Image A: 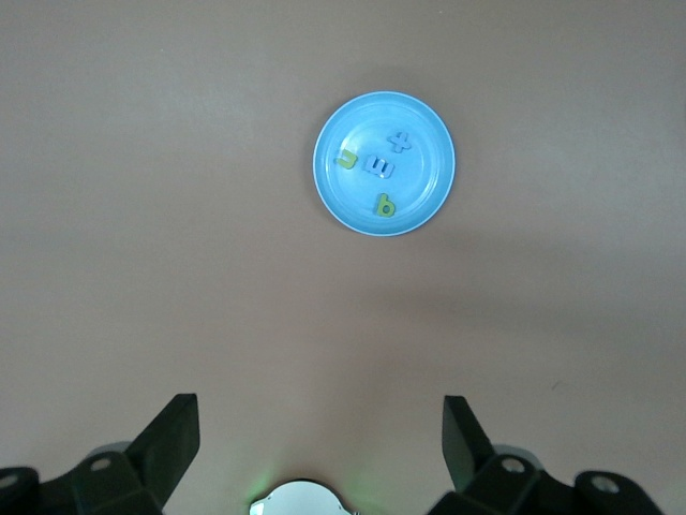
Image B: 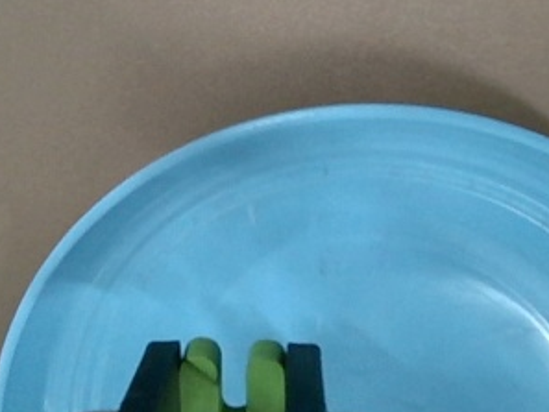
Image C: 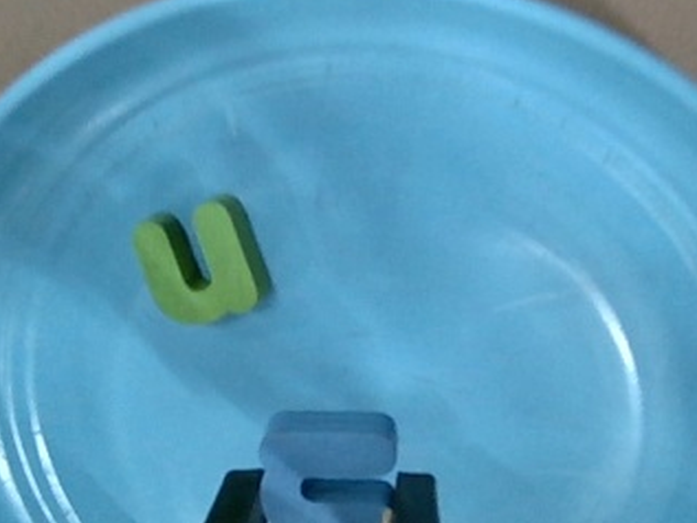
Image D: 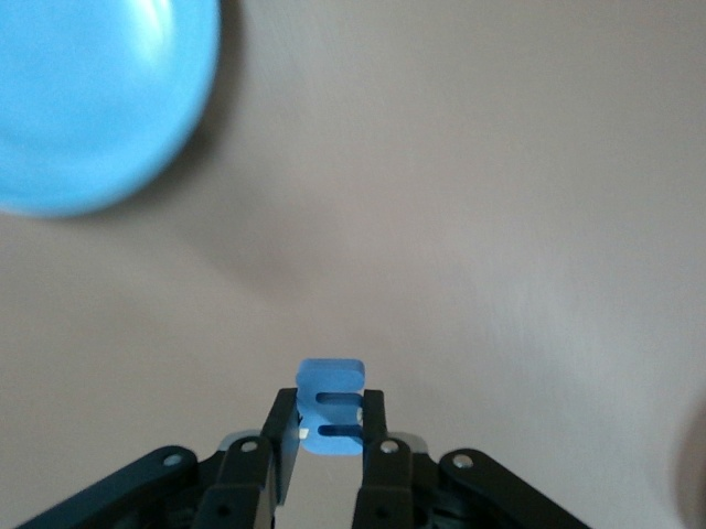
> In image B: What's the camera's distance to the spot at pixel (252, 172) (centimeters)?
17.6 centimeters
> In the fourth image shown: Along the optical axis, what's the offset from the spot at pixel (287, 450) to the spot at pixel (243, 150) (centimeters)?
10.6 centimeters
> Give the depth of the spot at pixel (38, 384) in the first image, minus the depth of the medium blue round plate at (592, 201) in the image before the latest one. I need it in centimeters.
53.1 centimeters
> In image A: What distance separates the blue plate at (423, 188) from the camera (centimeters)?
60.9 centimeters
